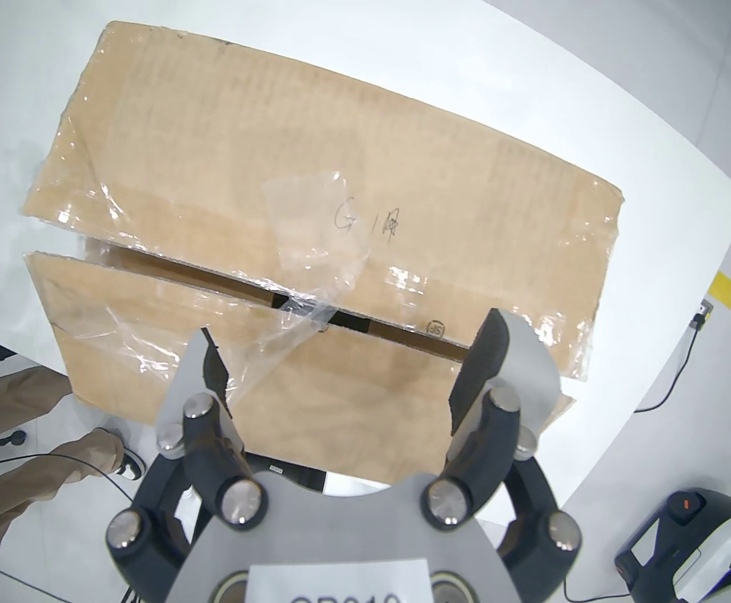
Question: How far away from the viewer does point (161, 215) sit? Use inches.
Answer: about 5.8 inches

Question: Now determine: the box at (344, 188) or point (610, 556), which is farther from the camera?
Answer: point (610, 556)

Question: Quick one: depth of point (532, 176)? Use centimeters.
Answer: about 15.4 centimeters

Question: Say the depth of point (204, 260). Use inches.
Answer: about 5.9 inches

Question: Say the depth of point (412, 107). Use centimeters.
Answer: about 14.5 centimeters

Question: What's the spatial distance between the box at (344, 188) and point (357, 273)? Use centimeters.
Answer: about 4.7 centimeters

